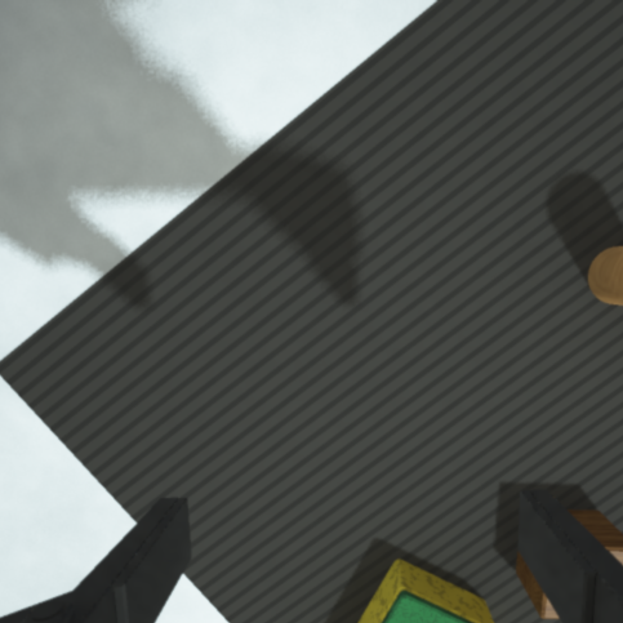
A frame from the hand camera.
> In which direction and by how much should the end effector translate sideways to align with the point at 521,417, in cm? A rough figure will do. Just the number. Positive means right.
9
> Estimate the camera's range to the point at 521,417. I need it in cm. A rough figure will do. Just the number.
28
